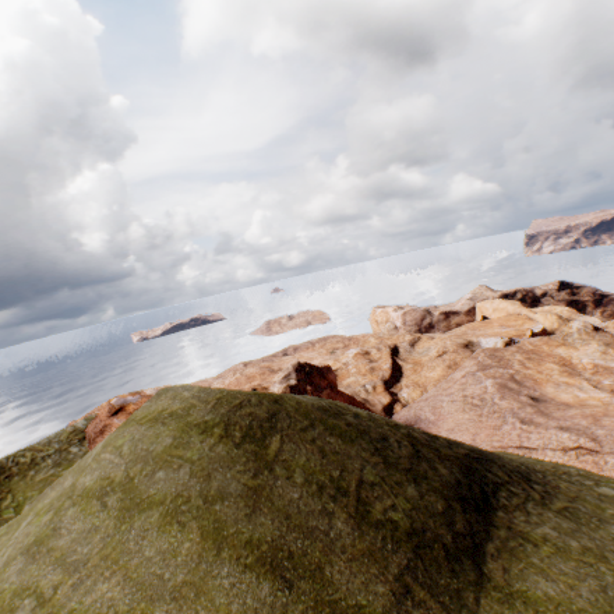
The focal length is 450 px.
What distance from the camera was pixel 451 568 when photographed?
40.2 feet

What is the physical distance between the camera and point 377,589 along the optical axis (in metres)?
11.0

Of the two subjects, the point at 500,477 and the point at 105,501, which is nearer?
the point at 105,501

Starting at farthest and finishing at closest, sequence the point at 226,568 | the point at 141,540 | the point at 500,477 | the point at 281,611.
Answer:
1. the point at 500,477
2. the point at 141,540
3. the point at 226,568
4. the point at 281,611

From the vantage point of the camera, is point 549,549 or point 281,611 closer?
point 281,611

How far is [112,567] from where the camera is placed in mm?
11190

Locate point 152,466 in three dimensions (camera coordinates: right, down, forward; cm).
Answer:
(-488, 507, 1377)

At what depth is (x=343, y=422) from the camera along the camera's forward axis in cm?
1743

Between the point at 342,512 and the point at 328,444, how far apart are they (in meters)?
2.85

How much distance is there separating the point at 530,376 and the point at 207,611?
39.1 metres

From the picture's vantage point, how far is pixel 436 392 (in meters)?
46.6

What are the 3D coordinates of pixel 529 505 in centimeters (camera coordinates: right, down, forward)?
(767, 700, 1662)

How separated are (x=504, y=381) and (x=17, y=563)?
38.0 metres

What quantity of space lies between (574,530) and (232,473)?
445 inches

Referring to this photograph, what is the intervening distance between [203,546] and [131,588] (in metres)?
1.83

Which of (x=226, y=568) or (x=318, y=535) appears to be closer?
(x=226, y=568)

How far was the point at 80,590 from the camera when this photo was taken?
35.3ft

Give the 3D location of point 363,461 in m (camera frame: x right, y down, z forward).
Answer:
(1.79, 5.18, 15.24)

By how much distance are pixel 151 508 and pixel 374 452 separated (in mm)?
7576

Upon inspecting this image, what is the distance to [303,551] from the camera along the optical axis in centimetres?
1150

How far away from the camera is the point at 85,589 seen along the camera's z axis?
10764 mm

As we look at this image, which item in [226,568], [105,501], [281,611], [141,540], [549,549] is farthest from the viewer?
[549,549]

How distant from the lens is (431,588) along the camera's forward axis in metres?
11.4
